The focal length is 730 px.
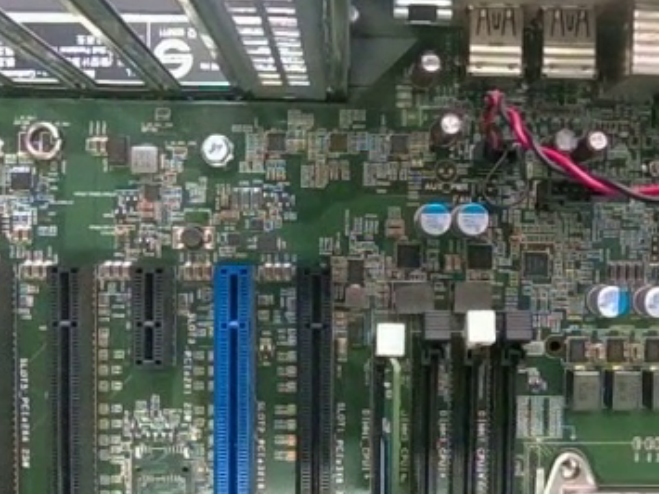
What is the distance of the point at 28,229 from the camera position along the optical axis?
19.3cm

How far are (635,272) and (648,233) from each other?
0.011 m

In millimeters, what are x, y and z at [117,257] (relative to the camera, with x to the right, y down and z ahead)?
(-54, 3, 193)

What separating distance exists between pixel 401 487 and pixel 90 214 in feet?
0.353

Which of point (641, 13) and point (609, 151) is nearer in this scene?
point (641, 13)

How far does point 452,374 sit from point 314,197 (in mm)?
58

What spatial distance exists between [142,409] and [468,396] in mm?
85

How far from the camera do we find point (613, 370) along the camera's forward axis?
185 millimetres

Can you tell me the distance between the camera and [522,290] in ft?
0.625

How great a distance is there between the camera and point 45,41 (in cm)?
15.4

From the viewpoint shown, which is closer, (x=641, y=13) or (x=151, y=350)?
(x=641, y=13)

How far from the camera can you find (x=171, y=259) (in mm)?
193

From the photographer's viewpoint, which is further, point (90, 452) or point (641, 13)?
point (90, 452)

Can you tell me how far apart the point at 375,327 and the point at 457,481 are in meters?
0.046

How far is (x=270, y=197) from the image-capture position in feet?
0.632

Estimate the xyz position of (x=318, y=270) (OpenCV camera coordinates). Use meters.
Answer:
(-0.003, 0.006, 0.182)

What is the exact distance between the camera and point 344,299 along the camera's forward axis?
7.53 inches

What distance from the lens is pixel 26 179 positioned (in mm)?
193

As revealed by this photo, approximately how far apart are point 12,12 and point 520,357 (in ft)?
0.433

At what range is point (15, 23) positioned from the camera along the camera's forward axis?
143 millimetres

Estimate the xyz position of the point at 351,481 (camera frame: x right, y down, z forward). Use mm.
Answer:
(6, 62, 190)
